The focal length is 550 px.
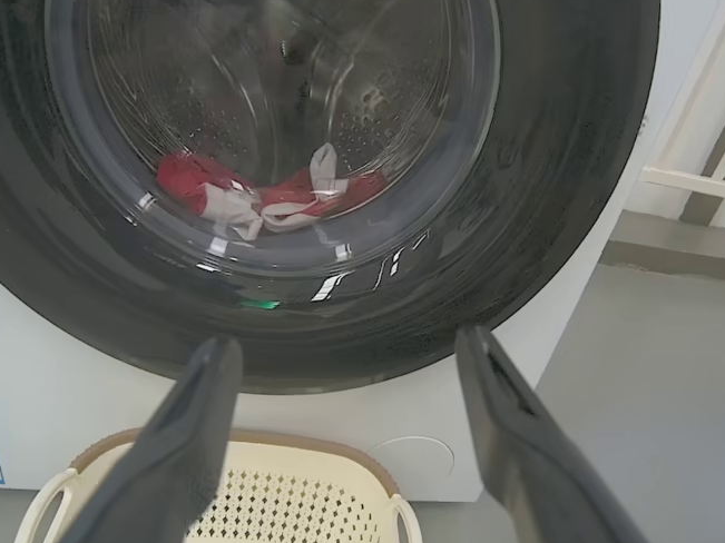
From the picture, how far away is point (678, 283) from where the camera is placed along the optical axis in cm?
120.8

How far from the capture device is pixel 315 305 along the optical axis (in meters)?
0.401

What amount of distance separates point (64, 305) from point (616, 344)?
0.881m

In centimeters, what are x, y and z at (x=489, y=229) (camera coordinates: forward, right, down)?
(37.7, 8.8, -2.9)

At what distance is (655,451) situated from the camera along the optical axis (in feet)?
2.457

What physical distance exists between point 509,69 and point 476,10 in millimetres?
45

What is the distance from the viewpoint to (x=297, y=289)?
16.09 inches

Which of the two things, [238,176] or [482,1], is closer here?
[482,1]

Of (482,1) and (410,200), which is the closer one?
(482,1)

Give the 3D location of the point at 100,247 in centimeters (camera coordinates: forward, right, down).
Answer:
(36.6, -17.7, -1.6)

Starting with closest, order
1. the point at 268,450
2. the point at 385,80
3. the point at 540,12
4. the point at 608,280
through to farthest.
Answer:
the point at 540,12 < the point at 385,80 < the point at 268,450 < the point at 608,280

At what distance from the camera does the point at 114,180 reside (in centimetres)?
38.1

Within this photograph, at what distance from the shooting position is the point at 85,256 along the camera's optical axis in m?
0.362

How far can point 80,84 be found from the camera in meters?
0.345

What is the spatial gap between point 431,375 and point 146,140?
1.020 feet

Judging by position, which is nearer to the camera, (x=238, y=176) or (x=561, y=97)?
(x=561, y=97)

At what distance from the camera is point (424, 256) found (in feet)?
1.294

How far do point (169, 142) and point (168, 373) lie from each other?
178 millimetres

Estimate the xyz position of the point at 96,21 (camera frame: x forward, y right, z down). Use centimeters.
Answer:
(33.1, -16.7, -15.7)

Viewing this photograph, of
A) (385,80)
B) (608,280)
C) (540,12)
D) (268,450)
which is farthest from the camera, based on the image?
(608,280)

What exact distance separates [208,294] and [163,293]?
3.1 cm

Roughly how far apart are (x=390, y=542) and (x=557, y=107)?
1.182 ft

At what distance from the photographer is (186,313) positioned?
389 millimetres
